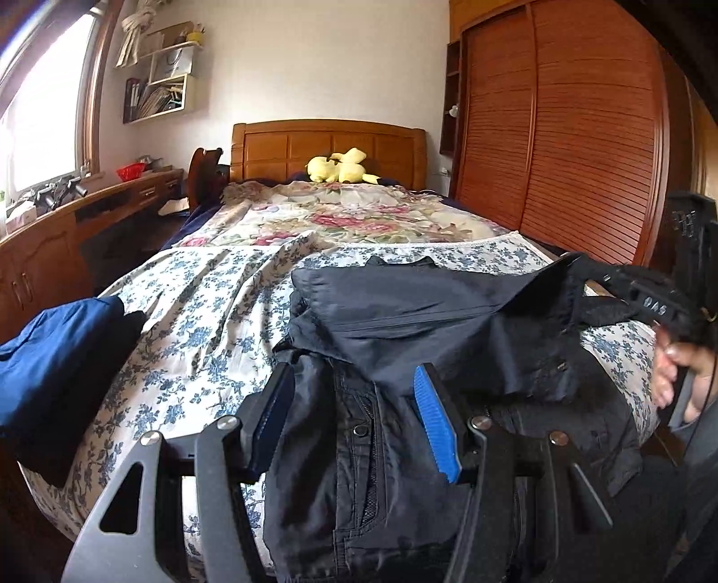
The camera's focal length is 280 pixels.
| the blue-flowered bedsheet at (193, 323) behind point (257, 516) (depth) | 0.270 m |
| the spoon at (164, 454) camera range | not found |
